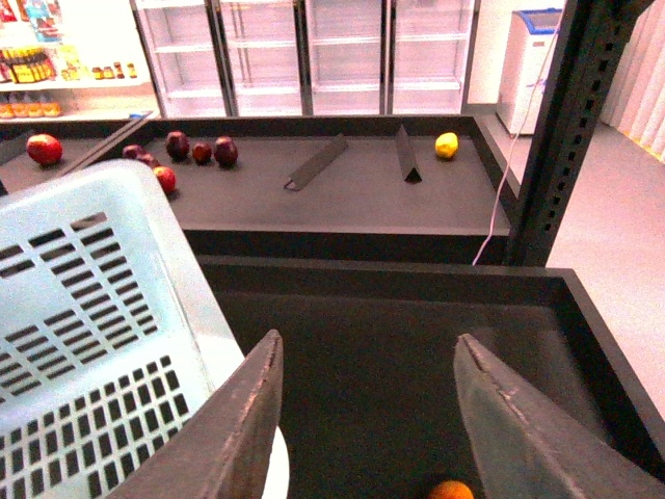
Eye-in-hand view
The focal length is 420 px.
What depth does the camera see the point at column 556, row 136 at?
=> Approx. 62 cm.
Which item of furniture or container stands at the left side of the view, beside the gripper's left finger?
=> A white slotted basket
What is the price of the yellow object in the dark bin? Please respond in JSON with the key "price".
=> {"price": "cannot be determined from the photo"}
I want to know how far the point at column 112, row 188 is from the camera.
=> Approx. 32 cm.
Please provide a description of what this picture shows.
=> The picture shows two dark gripper fingers above a black bin holding an orange round object, with a white slotted basket on the left, further round red and yellow items in a dark bin behind, and empty shelving in the background.
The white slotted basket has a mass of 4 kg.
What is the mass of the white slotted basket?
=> The white slotted basket has a mass of 4 kg.
